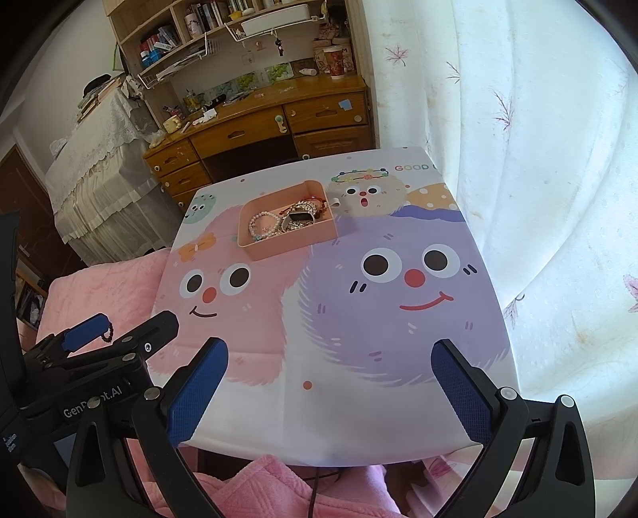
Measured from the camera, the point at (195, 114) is 105 cm away.
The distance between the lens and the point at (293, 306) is 38 cm.
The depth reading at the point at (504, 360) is 27 cm.
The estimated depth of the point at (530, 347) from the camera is 23 cm.
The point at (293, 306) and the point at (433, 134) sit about 46 cm from each other.
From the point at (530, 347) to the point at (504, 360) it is 5 cm.
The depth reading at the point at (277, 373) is 33 cm.
